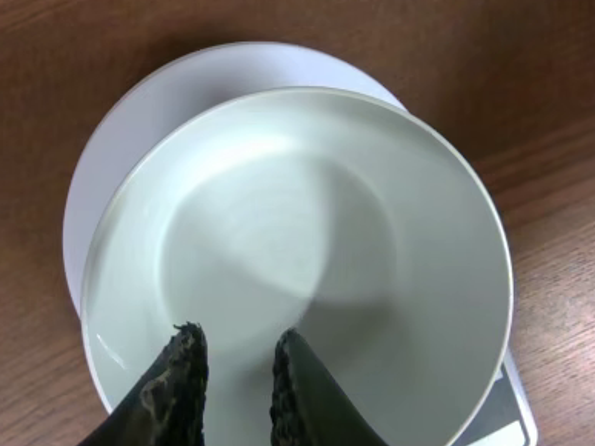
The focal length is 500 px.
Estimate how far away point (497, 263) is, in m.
0.143
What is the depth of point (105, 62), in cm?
21.1
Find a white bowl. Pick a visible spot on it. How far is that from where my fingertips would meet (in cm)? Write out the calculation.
Where the fingertips would meet: pixel (244, 357), depth: about 9.5 cm
White bowl: pixel (302, 217), depth: about 18.2 cm
Ahead = object depth - fingertip depth = 18.2 - 9.5 = 8.7 cm
Right of the fingertips: about 2.0 cm
Down from the fingertips: about -2.0 cm
Total distance = sqrt(ahead^2 + right^2 + down^2) = sqrt(8.7^2 + 2.0^2 + (-2.0)^2) = 9.1 cm
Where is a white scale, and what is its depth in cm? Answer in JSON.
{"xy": [229, 71], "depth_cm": 17.8}
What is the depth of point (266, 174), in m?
0.178
